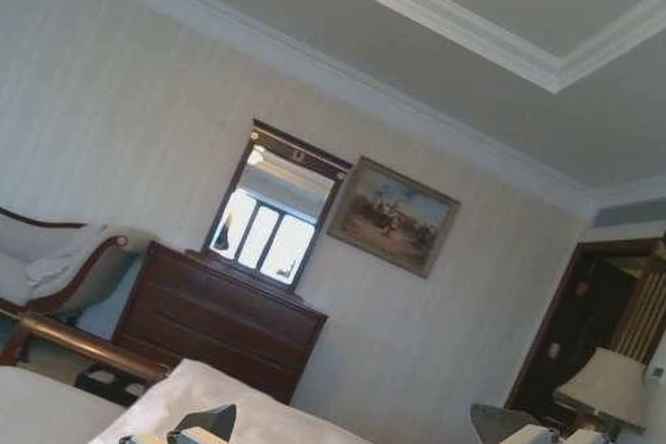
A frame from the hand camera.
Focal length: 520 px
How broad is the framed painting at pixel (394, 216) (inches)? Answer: Approximately 32.6 in
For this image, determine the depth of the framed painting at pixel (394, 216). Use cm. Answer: Approximately 370.6 cm
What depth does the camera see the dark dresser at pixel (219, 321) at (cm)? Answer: Approximately 316.1 cm
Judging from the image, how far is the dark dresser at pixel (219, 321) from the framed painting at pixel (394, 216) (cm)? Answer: Approximately 145.9 cm
